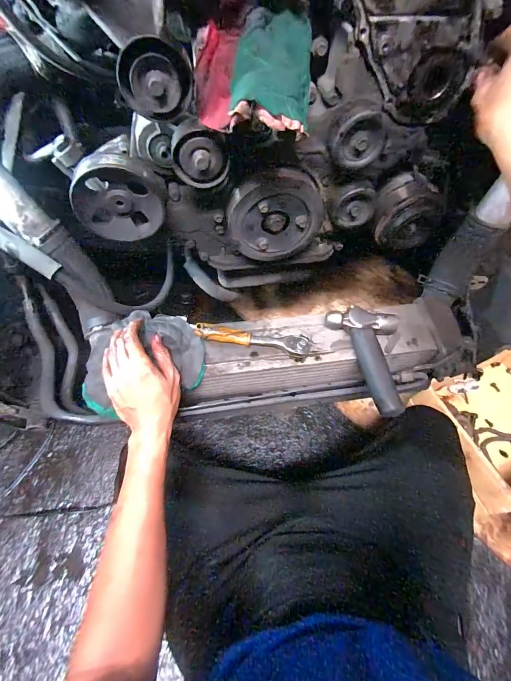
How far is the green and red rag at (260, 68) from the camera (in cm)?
36.0
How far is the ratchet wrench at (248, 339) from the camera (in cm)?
50.4
